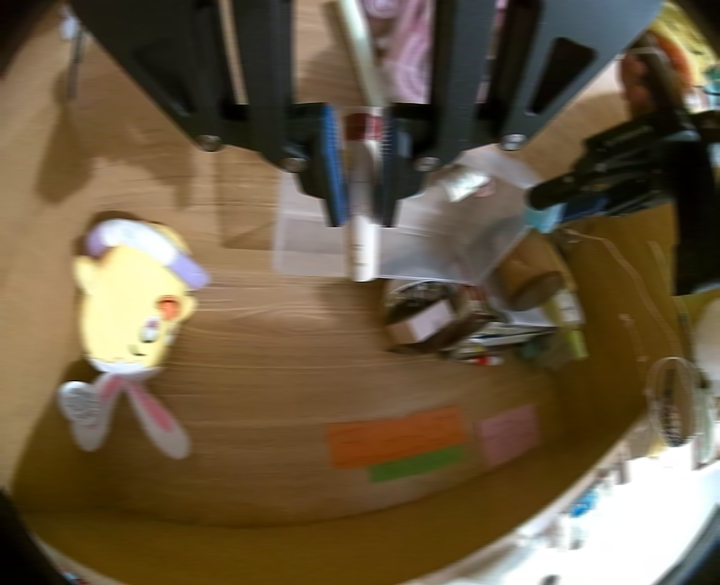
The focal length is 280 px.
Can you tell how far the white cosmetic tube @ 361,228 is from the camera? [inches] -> 4.6 inches.
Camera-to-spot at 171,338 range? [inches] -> 10.5 inches.
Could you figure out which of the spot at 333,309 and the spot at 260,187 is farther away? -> The spot at 333,309.
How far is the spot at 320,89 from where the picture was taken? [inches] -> 7.6 inches.
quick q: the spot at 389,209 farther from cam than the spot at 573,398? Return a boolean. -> False
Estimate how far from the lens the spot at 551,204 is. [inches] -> 6.3 inches.
